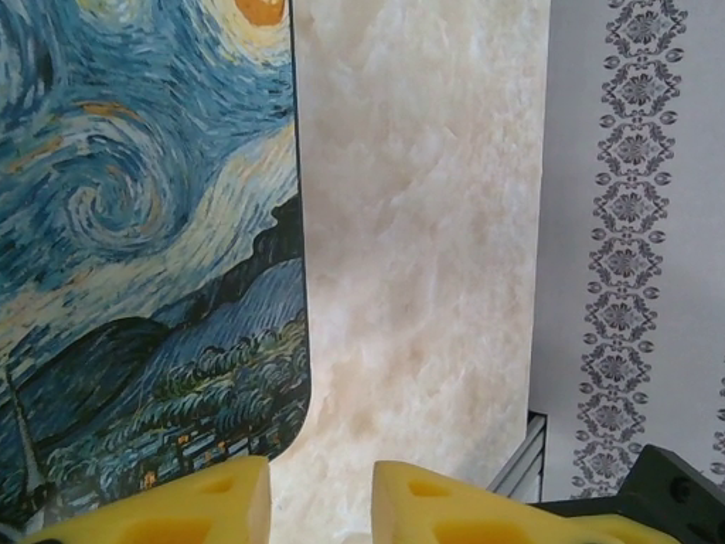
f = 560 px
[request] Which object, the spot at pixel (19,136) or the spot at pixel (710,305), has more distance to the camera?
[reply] The spot at pixel (710,305).
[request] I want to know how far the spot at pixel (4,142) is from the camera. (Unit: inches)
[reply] Around 3.0 in.
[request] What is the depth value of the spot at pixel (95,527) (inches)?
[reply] Around 2.5 in.
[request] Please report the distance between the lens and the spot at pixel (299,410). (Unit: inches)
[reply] Around 5.7 in.
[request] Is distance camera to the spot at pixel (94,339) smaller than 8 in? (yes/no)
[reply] Yes.
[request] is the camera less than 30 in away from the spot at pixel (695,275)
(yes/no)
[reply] Yes.
